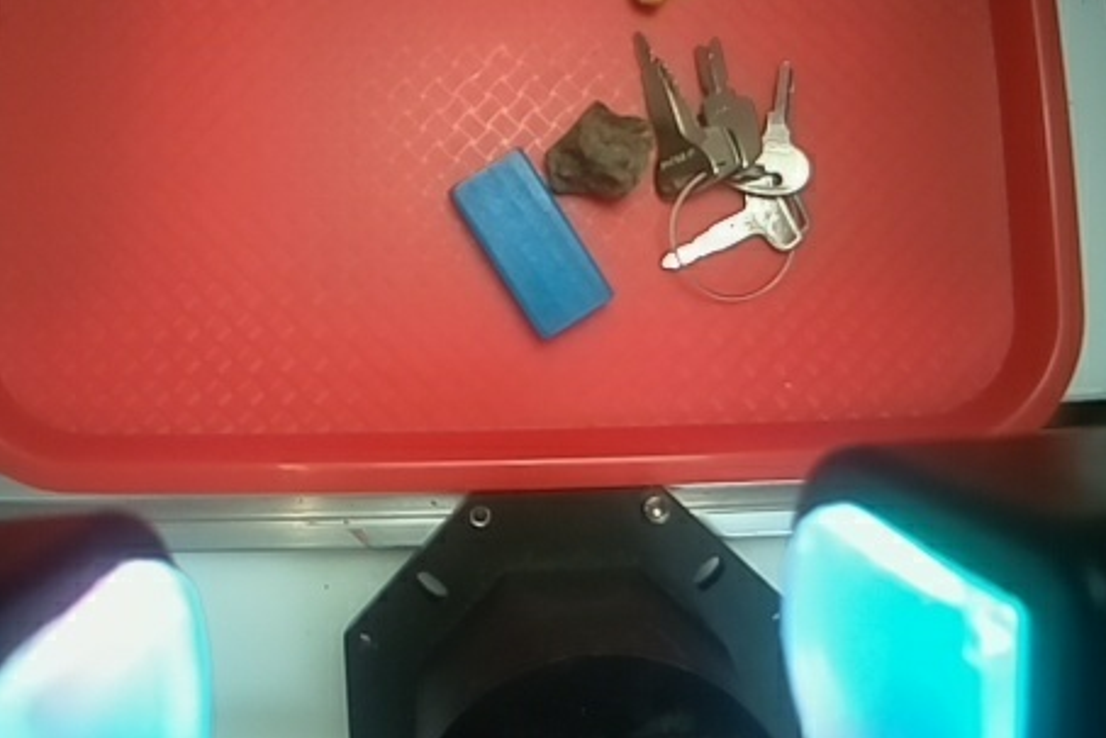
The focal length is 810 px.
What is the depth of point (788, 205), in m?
0.287
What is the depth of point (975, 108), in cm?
29.6
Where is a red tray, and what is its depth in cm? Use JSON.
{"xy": [203, 54], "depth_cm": 29.0}
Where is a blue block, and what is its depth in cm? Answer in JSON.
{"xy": [532, 249], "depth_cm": 27.4}
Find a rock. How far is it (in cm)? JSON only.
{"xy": [600, 152], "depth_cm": 25.7}
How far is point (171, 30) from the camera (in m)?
0.290
